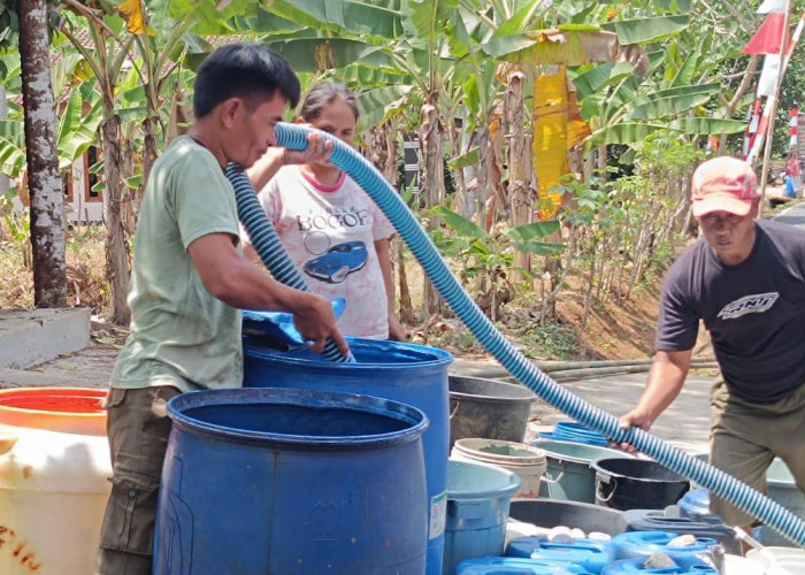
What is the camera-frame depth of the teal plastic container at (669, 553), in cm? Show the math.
Opposite edges: (613, 553), (723, 553)
Physical size parallel to the image plane: about 38.8 cm
Size in the image = 723 - 613 = 110 px
Focal length: about 1120 px
Depth = focal length * physical size / size in the image = 1120 * 38.8 / 110 = 395.1 cm
